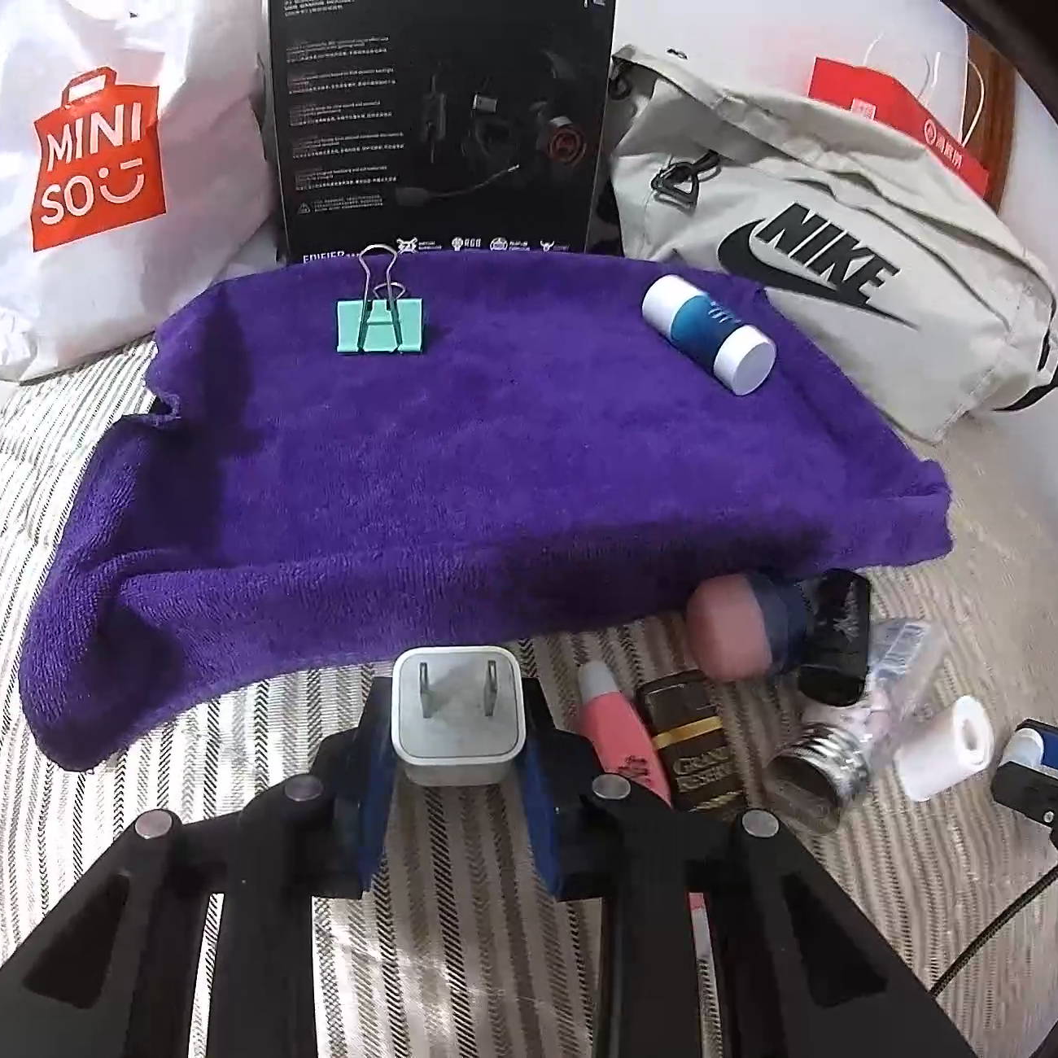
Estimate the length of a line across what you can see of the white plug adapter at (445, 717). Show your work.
True span: about 2.7 cm
Edge pixels: (390, 719), (524, 715)
Span in the image = sqrt((524 - 390)^2 + (719 - 715)^2) = 134 px
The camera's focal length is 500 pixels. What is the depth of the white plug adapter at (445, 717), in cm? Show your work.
Distance from the camera = focal length * true span / span in the image = 500 * 2.7 / 134 = 10.1 cm
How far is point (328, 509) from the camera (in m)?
0.170
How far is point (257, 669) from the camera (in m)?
0.135
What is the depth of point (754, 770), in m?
0.122
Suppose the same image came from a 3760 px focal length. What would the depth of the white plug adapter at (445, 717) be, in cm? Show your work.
Distance from the camera = focal length * true span / span in the image = 3760 * 2.7 / 134 = 75.8 cm
